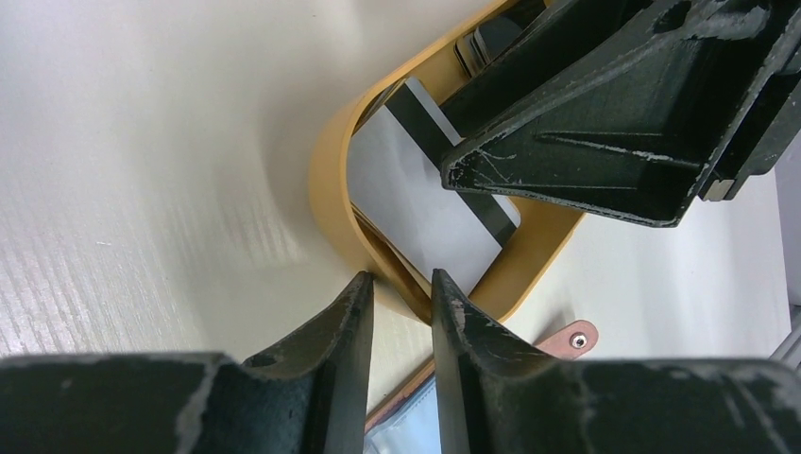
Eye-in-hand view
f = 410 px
> how far ahead along the gripper direction is the oval light-wood tray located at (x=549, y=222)
[inches]
That'd be 1.6 inches.
> how far left or right do the fingers have to go to be in line with the oval light-wood tray
[inches]
Should be 2.6 inches to the right.
